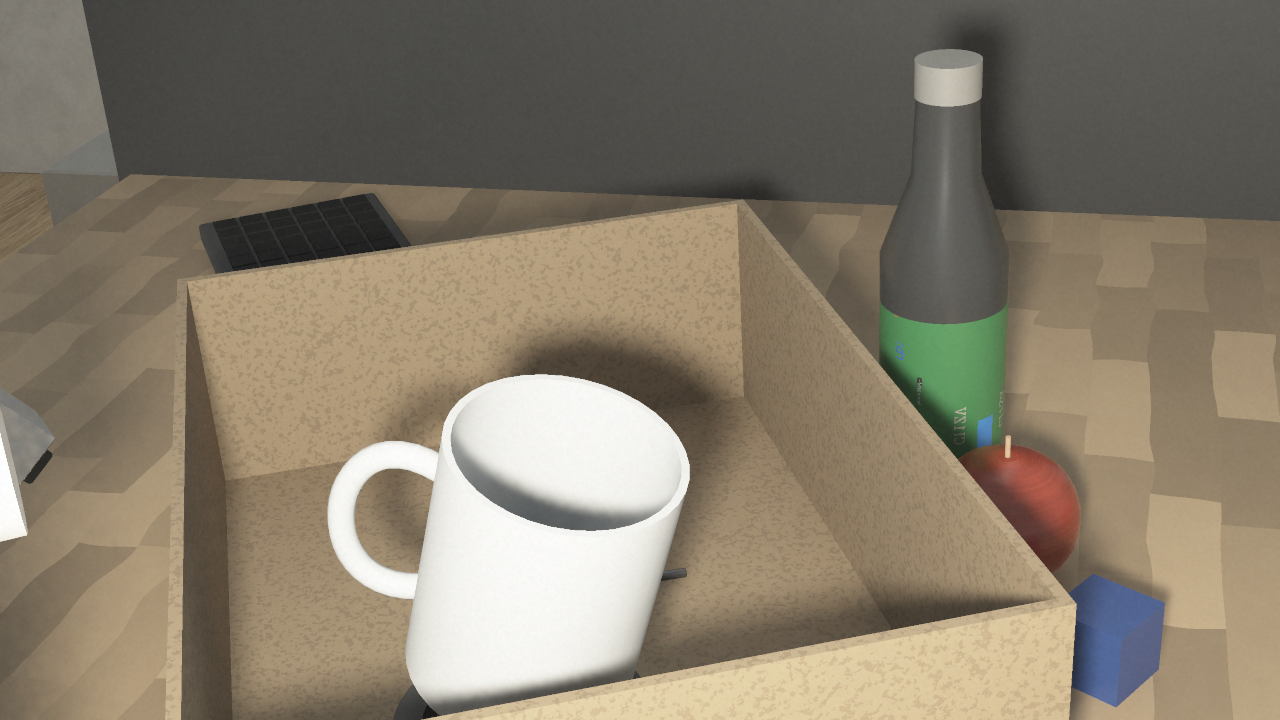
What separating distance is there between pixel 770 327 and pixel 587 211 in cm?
38.7

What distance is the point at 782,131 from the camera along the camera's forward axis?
1224mm

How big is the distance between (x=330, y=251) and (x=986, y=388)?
1.731ft

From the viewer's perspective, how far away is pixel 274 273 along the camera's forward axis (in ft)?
2.880

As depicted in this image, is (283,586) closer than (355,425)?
Yes

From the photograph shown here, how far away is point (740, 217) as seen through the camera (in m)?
0.918

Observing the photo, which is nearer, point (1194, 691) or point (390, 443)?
point (390, 443)

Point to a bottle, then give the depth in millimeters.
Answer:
[947,265], 774 millimeters

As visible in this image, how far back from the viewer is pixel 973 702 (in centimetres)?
58.3

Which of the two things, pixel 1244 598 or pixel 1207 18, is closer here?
pixel 1244 598

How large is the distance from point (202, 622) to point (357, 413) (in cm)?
26.4

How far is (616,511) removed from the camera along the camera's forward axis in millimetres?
657

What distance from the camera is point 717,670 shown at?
55.4 cm

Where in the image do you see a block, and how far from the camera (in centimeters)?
[1114,639], 69.9 centimeters

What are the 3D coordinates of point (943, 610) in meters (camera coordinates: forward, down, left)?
(0.693, 0.101, -0.123)

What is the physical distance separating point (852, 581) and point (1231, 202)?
51.7 centimetres

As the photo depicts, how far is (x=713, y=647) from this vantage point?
2.497 feet

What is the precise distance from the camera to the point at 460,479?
0.577 m

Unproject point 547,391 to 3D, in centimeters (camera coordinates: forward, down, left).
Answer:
(63.5, 1.2, 3.4)
